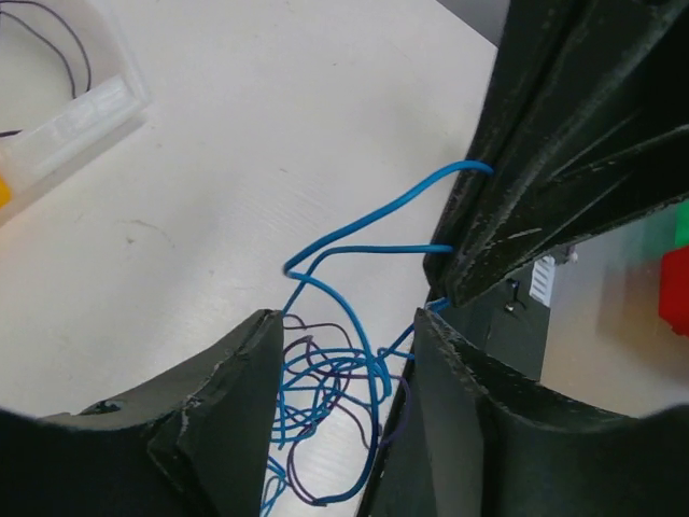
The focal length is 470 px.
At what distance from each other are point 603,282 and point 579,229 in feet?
1.61

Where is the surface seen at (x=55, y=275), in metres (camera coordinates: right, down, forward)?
(-0.191, 0.011, 0.304)

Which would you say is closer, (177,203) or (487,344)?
(177,203)

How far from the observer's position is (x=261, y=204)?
388 mm

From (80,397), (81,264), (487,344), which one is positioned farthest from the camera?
(487,344)

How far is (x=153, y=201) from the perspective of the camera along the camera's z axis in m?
0.35

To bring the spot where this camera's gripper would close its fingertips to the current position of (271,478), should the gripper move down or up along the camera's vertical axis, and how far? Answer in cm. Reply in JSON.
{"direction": "down", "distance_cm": 13.0}

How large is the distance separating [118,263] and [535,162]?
0.30 meters

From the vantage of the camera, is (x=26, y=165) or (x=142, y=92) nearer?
(x=26, y=165)

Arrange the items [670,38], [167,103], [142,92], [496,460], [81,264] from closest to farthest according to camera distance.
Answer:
[496,460], [670,38], [81,264], [142,92], [167,103]

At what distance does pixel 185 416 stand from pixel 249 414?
0.123 ft

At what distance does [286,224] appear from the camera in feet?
1.28

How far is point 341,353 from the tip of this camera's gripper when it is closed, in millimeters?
227

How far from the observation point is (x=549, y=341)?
1.558ft

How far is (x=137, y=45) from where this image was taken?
39.4 centimetres

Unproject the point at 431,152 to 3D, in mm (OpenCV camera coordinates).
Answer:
(93, -114, 500)

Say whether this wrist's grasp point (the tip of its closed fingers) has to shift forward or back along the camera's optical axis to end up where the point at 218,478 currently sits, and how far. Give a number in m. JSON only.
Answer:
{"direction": "back", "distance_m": 0.069}

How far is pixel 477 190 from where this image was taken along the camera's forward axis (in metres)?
0.11

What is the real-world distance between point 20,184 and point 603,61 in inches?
12.58

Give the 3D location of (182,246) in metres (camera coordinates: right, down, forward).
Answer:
(-0.121, -0.009, 0.347)

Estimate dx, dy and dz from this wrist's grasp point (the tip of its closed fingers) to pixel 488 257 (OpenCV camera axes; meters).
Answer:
(0.036, -0.020, -0.033)

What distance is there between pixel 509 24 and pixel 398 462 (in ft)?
1.07

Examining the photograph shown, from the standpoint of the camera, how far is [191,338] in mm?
325

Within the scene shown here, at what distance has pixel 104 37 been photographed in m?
0.30

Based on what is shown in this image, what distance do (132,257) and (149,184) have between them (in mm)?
61

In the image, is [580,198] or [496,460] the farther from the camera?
[580,198]

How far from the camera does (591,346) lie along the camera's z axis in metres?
0.50
